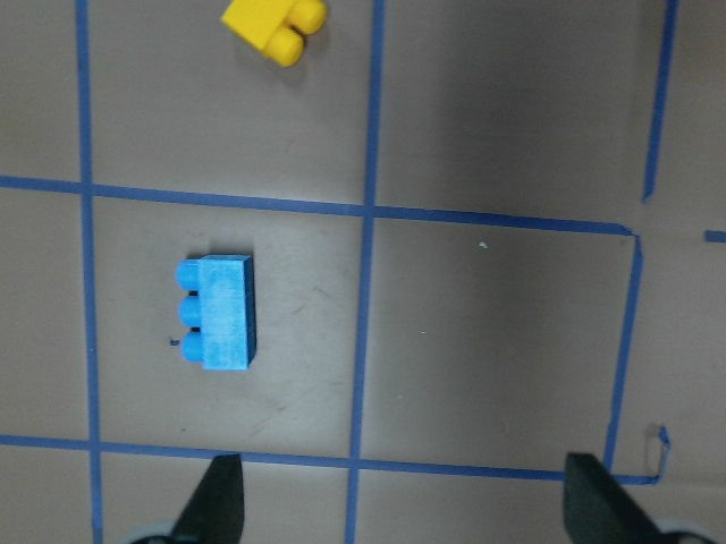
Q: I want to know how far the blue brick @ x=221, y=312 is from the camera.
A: 43.5 cm.
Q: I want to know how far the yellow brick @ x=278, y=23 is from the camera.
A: 39.8 cm.
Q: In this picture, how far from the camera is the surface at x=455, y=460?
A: 49.7 cm.
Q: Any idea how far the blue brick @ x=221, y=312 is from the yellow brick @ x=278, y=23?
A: 23.1 cm.
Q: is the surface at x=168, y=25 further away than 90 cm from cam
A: No.
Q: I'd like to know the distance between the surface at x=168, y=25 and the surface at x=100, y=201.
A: 15.6 cm.
